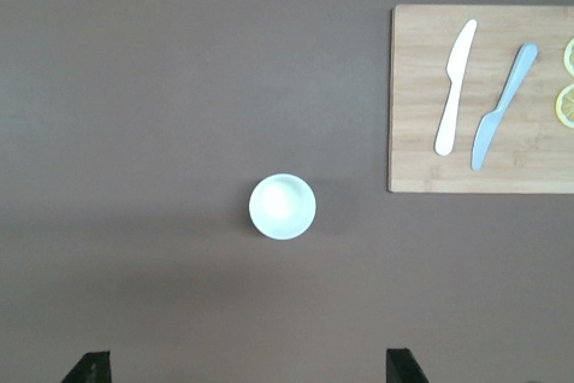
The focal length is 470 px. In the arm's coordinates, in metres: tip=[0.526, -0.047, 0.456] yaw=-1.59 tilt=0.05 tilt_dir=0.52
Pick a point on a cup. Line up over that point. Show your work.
Cup: at (282, 207)
Where the gripper would land: (276, 207)
Offset right in the picture ≈ 0.007 m
Offset up in the picture ≈ 0.000 m
Picture right, in the arm's axes = (cos(yaw), sin(yaw)) = (cos(-1.59), sin(-1.59)) = (-0.019, -1.000)
Picture up, in the arm's axes = (-sin(yaw), cos(yaw)) = (1.000, -0.019)
Move = offset right × picture right + offset up × picture up = 0.007 × (-0.019, -1.000) + 0.000 × (1.000, -0.019) = (0.000, -0.007) m
New position = tip + move = (0.526, -0.047) + (0.000, -0.007) = (0.526, -0.054) m
Length of the move = √(0.000² + (-0.007)²) = 0.007 m
Lined up already (within 0.02 m)? 0.007 < 0.02, so yes
